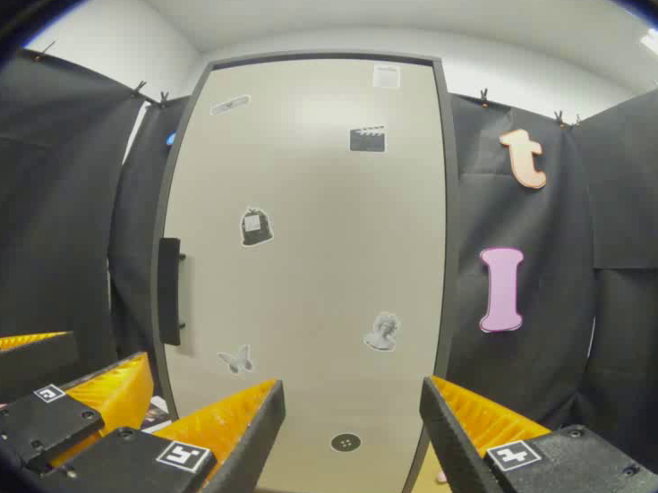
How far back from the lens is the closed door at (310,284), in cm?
33
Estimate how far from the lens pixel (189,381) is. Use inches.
13
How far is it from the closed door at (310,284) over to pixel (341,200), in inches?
5
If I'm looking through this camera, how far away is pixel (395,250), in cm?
32
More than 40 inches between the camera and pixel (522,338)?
No.
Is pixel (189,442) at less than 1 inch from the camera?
No.
